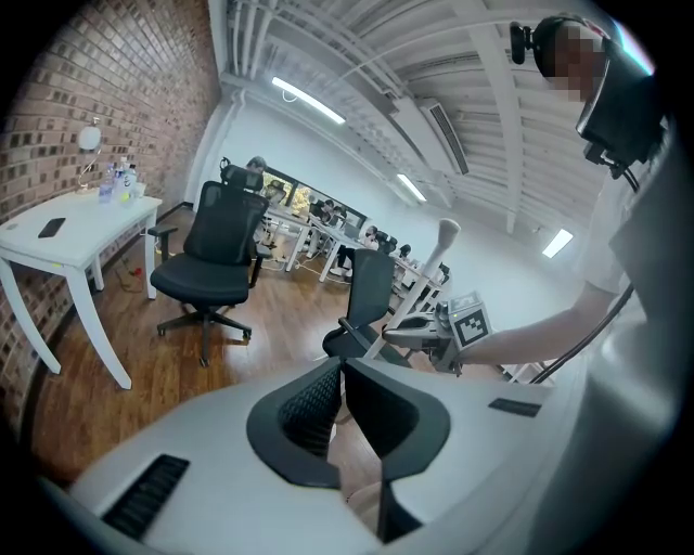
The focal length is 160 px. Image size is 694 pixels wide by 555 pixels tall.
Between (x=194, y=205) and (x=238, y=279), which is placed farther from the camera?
(x=194, y=205)

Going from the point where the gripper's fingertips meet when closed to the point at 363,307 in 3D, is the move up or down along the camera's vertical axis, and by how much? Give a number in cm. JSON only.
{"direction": "down", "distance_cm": 14.0}

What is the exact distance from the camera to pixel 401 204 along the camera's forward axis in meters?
5.091

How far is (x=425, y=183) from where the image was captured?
357.6cm

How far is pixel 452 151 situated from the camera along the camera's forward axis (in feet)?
5.778

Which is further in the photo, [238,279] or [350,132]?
[350,132]

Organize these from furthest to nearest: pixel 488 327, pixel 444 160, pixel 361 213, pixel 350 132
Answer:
1. pixel 361 213
2. pixel 350 132
3. pixel 444 160
4. pixel 488 327

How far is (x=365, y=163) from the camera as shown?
3421 millimetres

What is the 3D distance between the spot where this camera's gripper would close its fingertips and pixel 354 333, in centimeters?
64.6

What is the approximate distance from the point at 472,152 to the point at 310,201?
359.6 centimetres

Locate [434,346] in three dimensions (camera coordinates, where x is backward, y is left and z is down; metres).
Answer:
(-0.255, -0.168, 0.134)

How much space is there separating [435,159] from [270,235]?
346.1 cm

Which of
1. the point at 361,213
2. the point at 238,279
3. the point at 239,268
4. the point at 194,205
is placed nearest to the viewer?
the point at 238,279

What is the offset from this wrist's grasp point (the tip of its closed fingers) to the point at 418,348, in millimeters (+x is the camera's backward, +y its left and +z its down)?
(-159, -134, 89)

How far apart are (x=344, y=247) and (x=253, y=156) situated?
2.740 m

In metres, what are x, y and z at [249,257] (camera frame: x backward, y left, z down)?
(-1.092, 0.653, -0.102)

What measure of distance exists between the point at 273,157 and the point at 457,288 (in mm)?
5256

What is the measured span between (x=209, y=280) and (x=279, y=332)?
2.537 ft

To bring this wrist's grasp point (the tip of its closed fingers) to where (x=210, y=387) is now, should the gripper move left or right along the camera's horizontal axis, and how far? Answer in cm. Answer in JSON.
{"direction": "left", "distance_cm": 73.6}

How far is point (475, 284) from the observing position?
325.5 centimetres

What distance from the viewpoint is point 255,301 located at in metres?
1.471

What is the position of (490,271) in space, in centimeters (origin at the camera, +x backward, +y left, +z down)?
(-302.7, -348.8, -0.2)

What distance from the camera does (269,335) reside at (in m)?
1.221

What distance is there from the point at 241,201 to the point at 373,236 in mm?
2279

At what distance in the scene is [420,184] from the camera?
3949 millimetres

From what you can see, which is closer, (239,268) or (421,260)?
(239,268)

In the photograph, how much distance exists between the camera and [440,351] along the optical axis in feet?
0.821
